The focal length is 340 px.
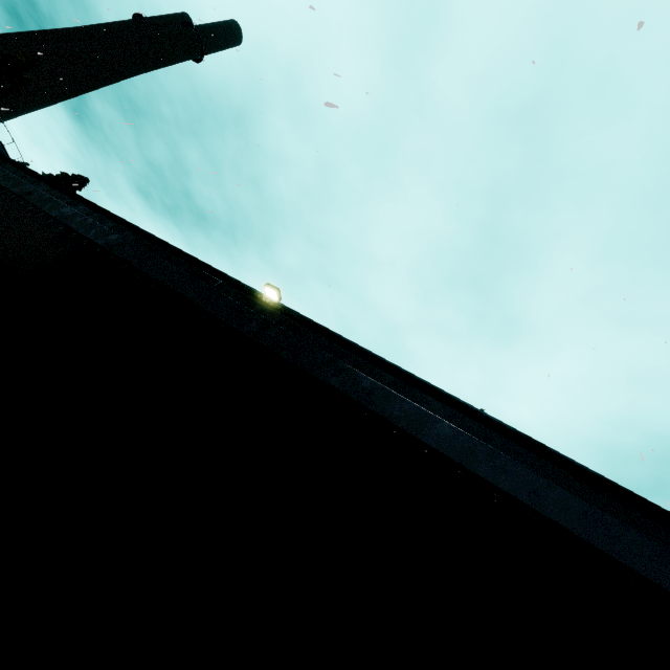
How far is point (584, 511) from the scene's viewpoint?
908mm

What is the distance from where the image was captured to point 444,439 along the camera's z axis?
1033 mm

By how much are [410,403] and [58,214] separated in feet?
6.87

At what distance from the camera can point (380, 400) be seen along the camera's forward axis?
1117 millimetres

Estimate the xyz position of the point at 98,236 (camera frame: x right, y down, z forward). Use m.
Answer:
(-1.20, -0.50, 1.70)

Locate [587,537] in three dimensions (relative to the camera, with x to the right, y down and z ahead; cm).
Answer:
(66, 53, 87)

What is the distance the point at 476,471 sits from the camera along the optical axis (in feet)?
3.19

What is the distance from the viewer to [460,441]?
1.03 meters

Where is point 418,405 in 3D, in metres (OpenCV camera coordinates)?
(0.27, 0.23, 1.10)

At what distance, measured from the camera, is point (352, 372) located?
119 centimetres

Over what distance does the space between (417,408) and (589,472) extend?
1.68 ft

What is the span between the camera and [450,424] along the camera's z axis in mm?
1063

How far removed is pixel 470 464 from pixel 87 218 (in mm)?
2159

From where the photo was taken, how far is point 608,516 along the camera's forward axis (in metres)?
0.90

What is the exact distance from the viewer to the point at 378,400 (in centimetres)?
112
